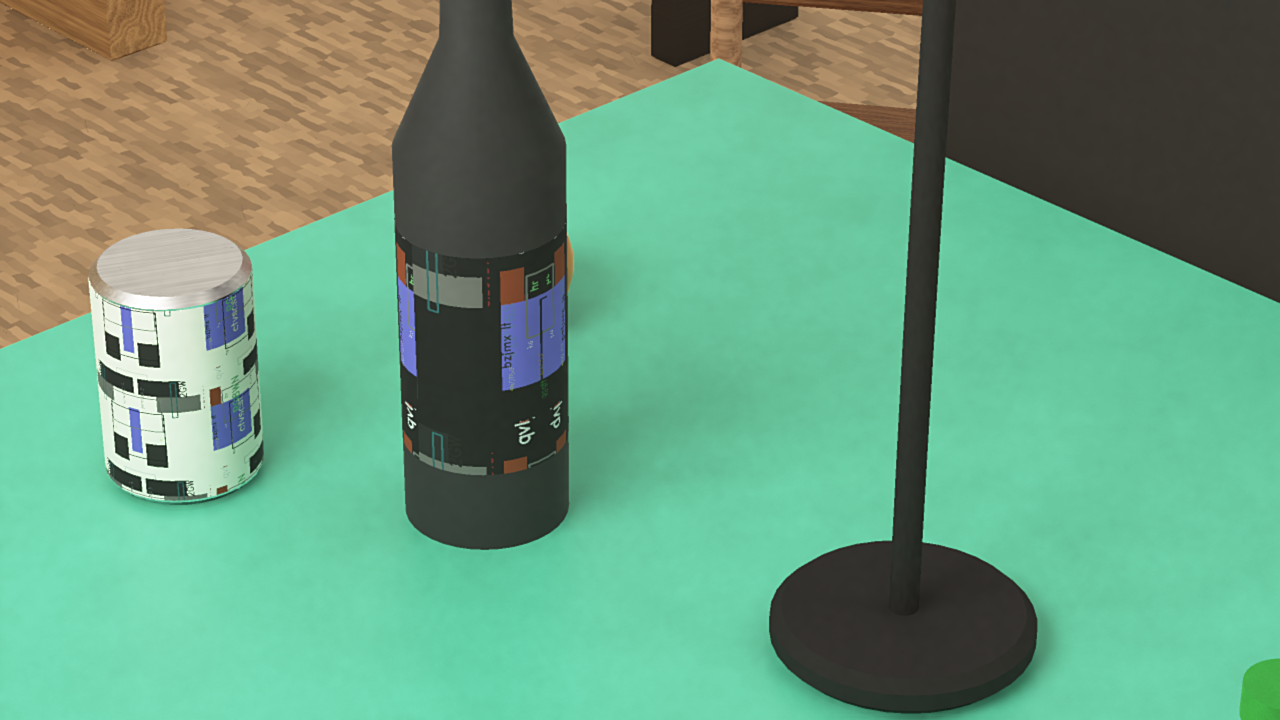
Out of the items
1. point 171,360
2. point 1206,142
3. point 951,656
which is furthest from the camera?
point 1206,142

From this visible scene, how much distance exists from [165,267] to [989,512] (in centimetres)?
39.5

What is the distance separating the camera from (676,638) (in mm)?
1433

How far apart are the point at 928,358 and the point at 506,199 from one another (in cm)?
19.5

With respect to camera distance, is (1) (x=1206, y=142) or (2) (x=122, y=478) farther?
(1) (x=1206, y=142)

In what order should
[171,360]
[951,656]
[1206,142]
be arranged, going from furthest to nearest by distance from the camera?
1. [1206,142]
2. [171,360]
3. [951,656]

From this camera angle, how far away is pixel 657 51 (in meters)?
4.13

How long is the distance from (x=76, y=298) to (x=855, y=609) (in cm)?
230.0

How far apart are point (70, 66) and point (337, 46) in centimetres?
33.5

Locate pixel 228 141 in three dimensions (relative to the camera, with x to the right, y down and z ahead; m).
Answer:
(-0.493, -0.262, 3.940)

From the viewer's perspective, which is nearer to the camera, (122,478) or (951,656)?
(951,656)

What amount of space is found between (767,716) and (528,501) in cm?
17.0

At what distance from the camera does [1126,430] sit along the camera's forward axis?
1586 millimetres

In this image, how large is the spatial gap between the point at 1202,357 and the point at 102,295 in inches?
21.66

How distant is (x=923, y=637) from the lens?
1403 mm

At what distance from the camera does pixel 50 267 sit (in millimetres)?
3664

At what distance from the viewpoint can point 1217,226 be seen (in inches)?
77.78

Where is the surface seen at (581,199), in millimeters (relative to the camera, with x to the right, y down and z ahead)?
(-32, -88, 1795)

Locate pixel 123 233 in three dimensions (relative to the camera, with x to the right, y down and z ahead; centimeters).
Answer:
(-58.6, -14.4, 373.5)

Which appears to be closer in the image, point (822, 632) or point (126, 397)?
point (822, 632)

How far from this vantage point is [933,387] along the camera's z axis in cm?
162.1

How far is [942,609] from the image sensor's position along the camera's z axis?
1.42 m

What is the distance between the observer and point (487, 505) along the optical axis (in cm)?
148.2
